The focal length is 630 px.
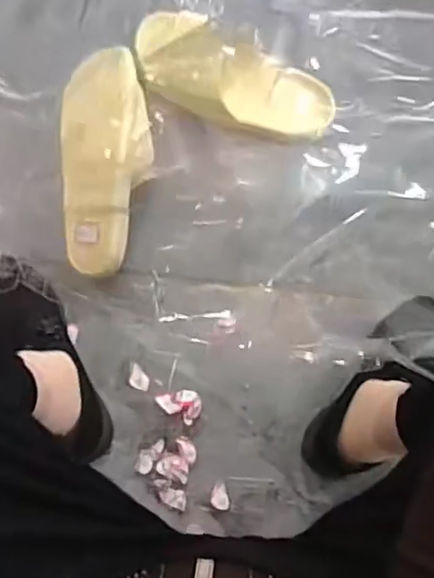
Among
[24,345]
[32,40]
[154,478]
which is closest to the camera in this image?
[24,345]

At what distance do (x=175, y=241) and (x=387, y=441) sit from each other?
352 mm

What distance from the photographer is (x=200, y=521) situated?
2.383 ft

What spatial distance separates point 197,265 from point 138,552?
0.404m

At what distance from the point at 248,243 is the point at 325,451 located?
277 mm

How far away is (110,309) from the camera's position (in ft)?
2.531

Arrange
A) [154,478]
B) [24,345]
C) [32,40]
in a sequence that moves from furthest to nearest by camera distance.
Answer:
[32,40], [154,478], [24,345]

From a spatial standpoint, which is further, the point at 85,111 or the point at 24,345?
the point at 85,111

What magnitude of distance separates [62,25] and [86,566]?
670mm

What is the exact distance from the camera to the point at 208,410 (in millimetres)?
751

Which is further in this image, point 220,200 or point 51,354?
point 220,200

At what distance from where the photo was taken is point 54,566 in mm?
424

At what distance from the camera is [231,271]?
79.4 cm

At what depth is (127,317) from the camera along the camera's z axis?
76.9 centimetres

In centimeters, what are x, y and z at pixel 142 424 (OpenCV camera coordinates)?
(-8.8, 16.6, 75.3)

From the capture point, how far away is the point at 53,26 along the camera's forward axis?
841 millimetres

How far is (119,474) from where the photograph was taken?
0.743 m

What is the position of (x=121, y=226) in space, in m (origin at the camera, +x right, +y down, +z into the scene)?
(-0.106, -0.068, 0.734)

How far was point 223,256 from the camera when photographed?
2.607 ft

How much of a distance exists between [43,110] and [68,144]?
0.368ft

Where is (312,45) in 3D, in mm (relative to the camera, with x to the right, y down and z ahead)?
(121, -299, 804)

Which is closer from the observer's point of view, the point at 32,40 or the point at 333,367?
the point at 333,367

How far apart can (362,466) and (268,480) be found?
147 mm
